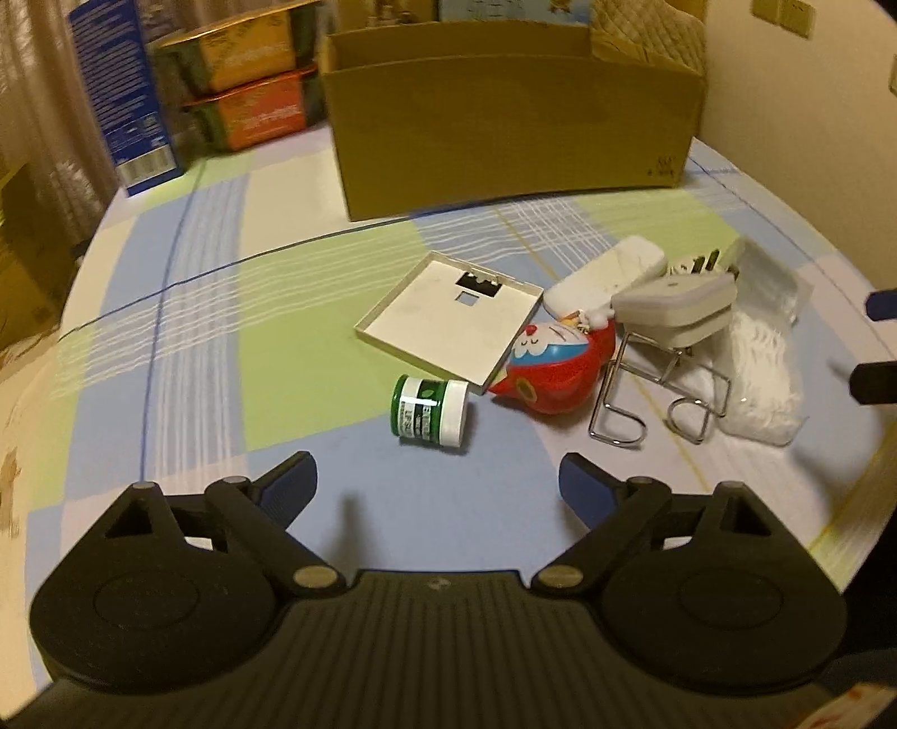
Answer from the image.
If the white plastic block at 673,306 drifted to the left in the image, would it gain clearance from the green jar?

no

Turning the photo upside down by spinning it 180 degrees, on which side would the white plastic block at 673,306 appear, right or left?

left

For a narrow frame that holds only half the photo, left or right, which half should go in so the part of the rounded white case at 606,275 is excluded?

left

